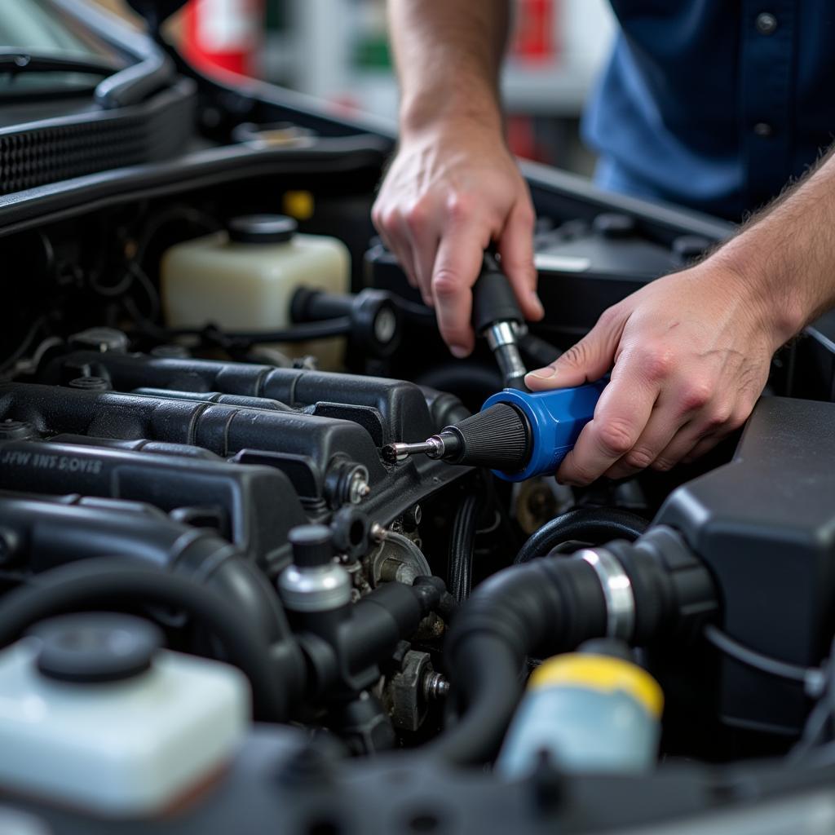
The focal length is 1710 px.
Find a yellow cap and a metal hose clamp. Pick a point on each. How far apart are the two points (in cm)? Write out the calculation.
Yellow cap: at (599, 677), depth: about 81.5 cm
Metal hose clamp: at (613, 591), depth: about 95.4 cm
Difference in the image plane: about 3.5 cm
Depth difference = 95.4 - 81.5 = 13.9 cm
Total distance = sqrt(difference in the image plane^2 + depth difference^2) = sqrt(3.5^2 + 13.9^2) = 14.3 cm
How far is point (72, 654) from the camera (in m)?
0.784
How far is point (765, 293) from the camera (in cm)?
122.3
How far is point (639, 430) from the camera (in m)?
1.159
